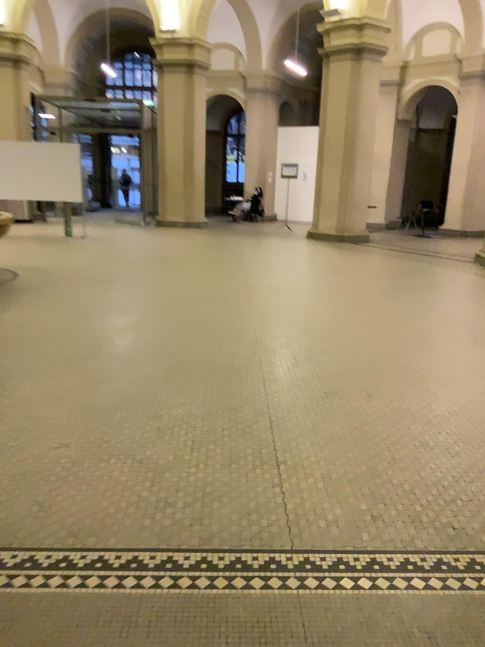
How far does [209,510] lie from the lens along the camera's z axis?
88.1 inches

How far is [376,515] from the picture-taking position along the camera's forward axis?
2227 mm

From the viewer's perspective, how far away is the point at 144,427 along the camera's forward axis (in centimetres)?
296

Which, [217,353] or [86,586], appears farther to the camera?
[217,353]

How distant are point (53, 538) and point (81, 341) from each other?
2504 millimetres

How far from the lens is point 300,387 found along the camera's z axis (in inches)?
142

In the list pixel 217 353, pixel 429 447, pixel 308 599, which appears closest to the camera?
pixel 308 599

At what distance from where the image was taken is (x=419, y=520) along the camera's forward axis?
2.20 metres

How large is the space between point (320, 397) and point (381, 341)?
1.38 metres

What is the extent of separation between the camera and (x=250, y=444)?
9.23 feet

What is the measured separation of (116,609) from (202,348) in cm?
266

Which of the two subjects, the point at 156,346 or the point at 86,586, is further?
the point at 156,346

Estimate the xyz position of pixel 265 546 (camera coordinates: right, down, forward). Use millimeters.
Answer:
(90, 865, 2027)

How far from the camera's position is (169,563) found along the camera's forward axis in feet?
6.28

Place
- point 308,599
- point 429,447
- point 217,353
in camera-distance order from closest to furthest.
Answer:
1. point 308,599
2. point 429,447
3. point 217,353

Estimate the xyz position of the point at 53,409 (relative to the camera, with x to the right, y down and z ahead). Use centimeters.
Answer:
(-110, 54, 314)

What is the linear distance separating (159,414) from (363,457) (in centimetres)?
118

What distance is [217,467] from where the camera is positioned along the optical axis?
2.58 meters

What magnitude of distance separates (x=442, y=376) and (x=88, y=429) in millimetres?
2491

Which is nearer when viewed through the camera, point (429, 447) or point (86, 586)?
point (86, 586)

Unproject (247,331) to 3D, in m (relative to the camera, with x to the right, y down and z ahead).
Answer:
(0.05, 0.13, 4.77)

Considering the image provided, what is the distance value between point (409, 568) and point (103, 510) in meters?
1.20

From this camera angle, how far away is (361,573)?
1886 millimetres
